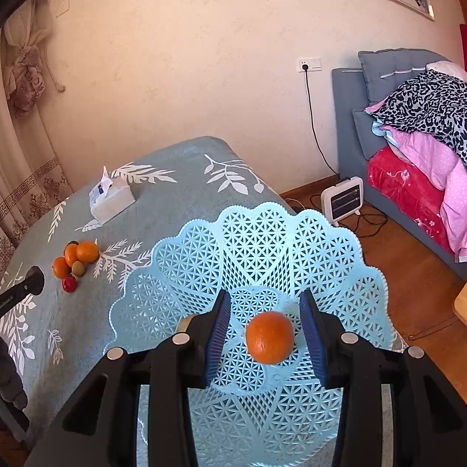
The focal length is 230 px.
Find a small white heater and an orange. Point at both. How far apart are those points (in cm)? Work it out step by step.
Small white heater: at (343, 199), depth ≈ 127.3 cm
Orange: at (270, 337), depth ≈ 13.8 cm
Gap across the image ≈ 56.3 cm
Depth gap = 127.3 - 13.8 = 113.5 cm
Straight-line distance = sqrt(gap across the image^2 + depth gap^2) = sqrt(56.3^2 + 113.5^2) = 126.7 cm
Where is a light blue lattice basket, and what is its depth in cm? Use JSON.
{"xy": [265, 241], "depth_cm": 21.6}
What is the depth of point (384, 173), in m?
1.142
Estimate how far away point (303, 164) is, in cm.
147.8
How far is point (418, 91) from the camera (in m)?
0.880
